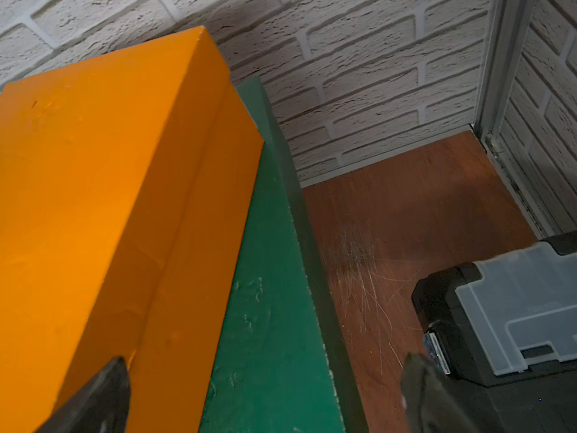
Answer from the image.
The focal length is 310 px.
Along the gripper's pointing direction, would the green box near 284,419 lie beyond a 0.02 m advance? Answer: Yes.
